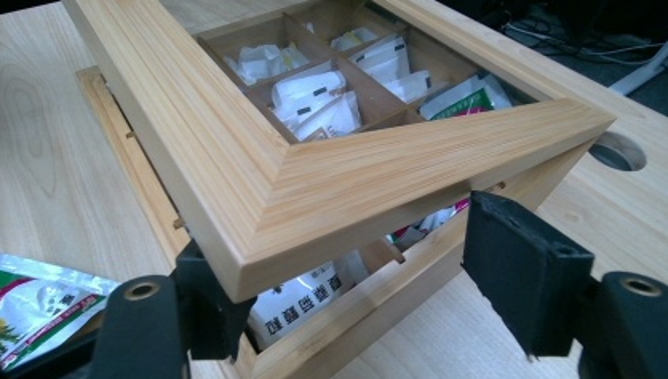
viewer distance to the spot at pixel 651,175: 27.8 cm
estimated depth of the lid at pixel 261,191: 6.9 cm
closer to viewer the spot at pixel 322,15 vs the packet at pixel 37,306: the packet at pixel 37,306
